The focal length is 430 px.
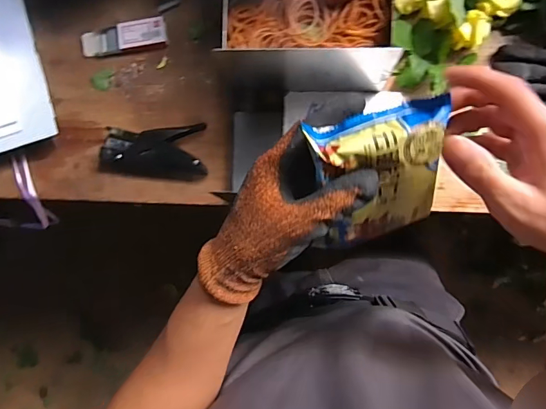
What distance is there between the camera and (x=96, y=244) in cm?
148.6

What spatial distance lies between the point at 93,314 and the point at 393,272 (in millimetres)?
1240

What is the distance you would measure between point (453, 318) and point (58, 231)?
131.4cm

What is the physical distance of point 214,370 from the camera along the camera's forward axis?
335 mm

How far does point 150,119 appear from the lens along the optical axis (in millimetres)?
620

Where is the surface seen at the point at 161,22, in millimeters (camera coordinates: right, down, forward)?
(-161, -262, 612)

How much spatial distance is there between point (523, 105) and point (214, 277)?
22.8 cm

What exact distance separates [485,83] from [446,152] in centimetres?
5.0

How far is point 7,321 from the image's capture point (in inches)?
58.32

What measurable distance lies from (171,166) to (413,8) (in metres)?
0.40

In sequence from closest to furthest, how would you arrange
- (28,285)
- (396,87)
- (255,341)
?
(255,341) → (396,87) → (28,285)

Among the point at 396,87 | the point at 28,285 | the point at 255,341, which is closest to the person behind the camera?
the point at 255,341

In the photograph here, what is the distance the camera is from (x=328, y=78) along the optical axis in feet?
1.94

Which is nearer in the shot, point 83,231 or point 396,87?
point 396,87

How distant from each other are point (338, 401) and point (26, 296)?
1471 millimetres

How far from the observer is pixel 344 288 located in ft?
1.65

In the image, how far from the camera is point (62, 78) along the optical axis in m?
0.64

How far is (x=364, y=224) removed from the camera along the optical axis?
12.67 inches

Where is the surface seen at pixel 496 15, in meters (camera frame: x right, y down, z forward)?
(0.289, -0.246, 0.553)

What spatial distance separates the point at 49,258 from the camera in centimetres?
143.5

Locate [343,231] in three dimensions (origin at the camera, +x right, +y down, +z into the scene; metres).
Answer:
(0.054, 0.021, 0.326)

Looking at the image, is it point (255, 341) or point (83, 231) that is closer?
point (255, 341)

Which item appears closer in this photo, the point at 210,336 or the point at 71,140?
the point at 210,336
